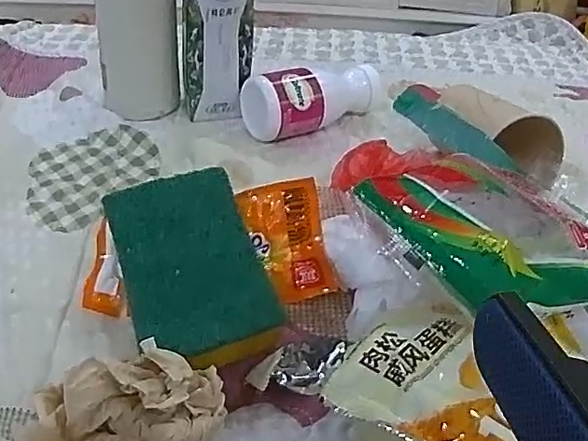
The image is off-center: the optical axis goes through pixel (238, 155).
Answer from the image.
> Relative to the camera, what is the 3D location of the green scouring sponge? Give three values in inches along the axes x forward, y left, z up.
10.3, 0.7, -2.7
